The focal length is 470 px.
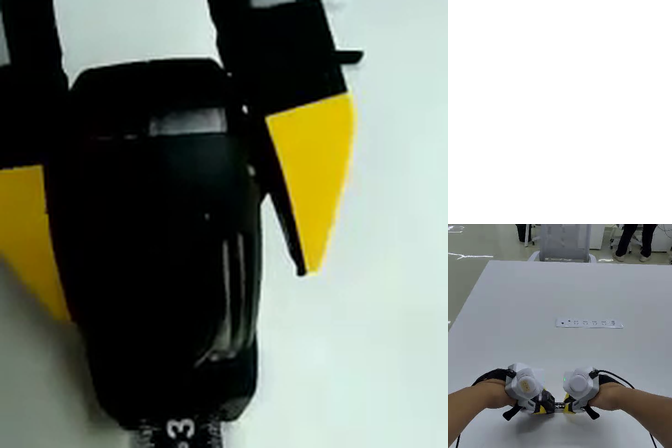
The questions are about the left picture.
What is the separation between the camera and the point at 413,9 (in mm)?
349

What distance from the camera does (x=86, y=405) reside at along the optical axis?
0.445 ft

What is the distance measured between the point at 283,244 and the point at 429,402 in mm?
80

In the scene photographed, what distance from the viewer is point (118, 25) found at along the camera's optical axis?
297mm

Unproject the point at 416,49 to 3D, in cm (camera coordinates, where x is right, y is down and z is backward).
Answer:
(13.5, -12.8, -29.7)

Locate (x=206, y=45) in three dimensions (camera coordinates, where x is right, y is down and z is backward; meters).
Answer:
(-0.010, -0.112, -0.277)

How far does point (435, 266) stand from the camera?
17.6 cm

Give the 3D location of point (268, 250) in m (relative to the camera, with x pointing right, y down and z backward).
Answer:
(0.017, 0.010, -0.177)

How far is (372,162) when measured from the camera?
21.3cm

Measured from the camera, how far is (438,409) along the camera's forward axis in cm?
13.8

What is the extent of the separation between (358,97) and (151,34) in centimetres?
13.7

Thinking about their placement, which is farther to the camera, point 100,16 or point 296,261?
point 100,16

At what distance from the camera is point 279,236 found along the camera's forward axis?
181 millimetres

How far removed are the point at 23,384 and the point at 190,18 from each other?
10.23 inches

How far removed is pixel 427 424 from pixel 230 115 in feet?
0.38

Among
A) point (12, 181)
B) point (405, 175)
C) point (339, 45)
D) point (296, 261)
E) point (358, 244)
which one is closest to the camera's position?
point (12, 181)

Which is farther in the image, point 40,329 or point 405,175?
point 405,175

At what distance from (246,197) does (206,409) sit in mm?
59

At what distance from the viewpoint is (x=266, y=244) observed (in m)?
0.18

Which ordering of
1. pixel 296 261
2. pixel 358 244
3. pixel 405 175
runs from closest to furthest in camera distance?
pixel 296 261
pixel 358 244
pixel 405 175

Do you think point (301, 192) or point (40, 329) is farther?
point (40, 329)

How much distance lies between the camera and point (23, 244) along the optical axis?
10.3 centimetres

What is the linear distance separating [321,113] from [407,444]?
106 millimetres
